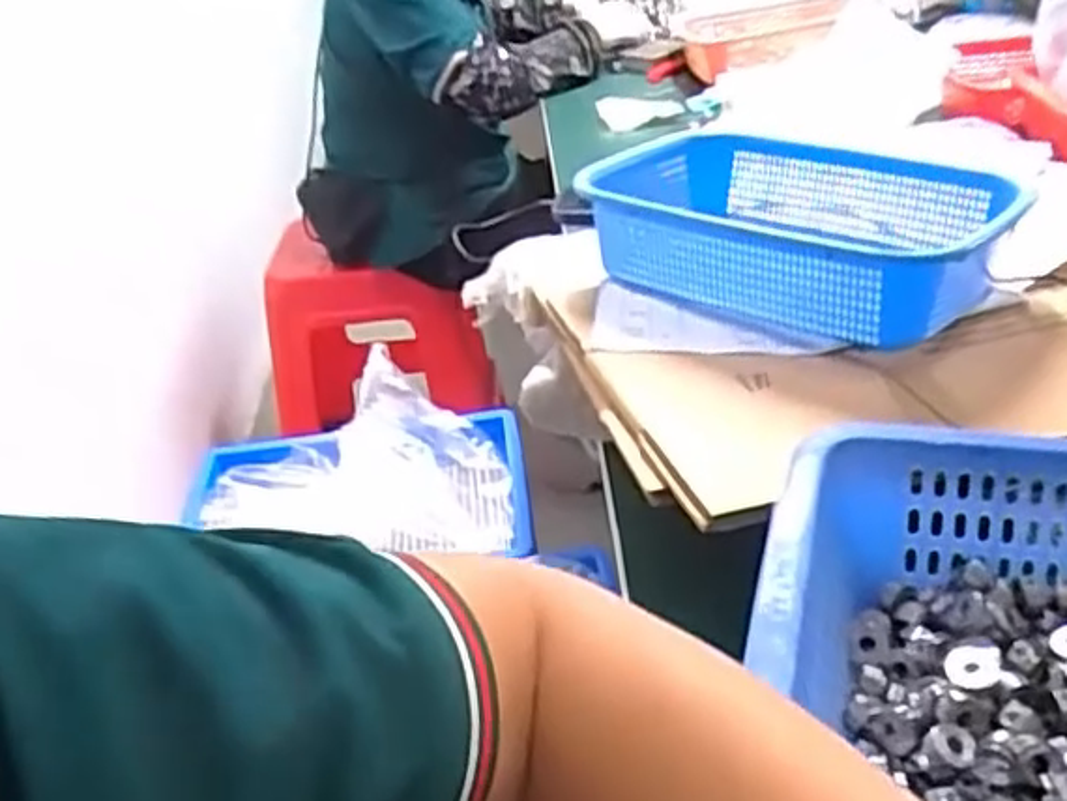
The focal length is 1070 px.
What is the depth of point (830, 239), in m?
0.728
